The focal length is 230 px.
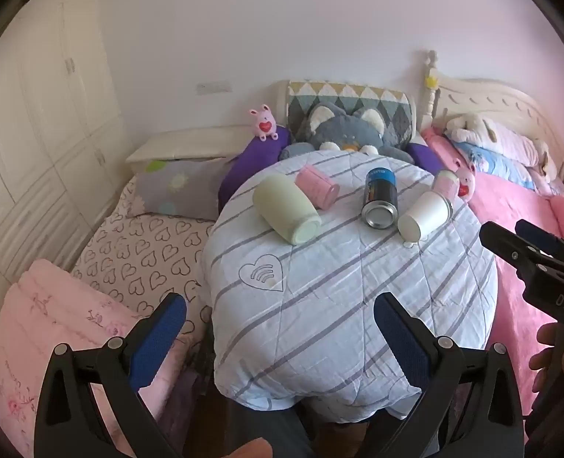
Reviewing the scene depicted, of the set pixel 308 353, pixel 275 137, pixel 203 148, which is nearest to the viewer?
pixel 308 353

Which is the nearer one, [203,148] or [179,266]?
[179,266]

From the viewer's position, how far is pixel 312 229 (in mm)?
350

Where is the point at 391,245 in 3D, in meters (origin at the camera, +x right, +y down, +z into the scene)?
(0.184, 0.028, 0.349)

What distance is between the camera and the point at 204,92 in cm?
127.1

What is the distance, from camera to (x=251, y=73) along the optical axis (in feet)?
3.74

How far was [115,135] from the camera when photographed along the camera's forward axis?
142.7 centimetres

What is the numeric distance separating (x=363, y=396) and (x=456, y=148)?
1.29 meters

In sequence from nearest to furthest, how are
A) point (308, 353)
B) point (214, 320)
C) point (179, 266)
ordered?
point (308, 353)
point (214, 320)
point (179, 266)

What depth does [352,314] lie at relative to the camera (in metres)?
0.27

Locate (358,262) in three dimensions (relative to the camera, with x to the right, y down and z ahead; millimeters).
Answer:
(117, 51, 331)

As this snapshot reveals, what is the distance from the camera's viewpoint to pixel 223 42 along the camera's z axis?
3.279ft

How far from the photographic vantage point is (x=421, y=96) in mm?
985

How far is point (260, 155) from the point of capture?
2.901 ft

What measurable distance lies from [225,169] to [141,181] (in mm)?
568

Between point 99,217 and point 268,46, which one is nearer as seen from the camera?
point 268,46

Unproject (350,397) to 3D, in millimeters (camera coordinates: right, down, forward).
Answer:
(85, 206, 212)

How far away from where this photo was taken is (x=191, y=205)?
41.01 inches

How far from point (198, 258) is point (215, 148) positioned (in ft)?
2.20

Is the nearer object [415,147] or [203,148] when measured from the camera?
[415,147]

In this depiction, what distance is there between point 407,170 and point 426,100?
0.91 metres

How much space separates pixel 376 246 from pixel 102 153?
1.99 m

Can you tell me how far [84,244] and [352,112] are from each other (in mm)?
2044
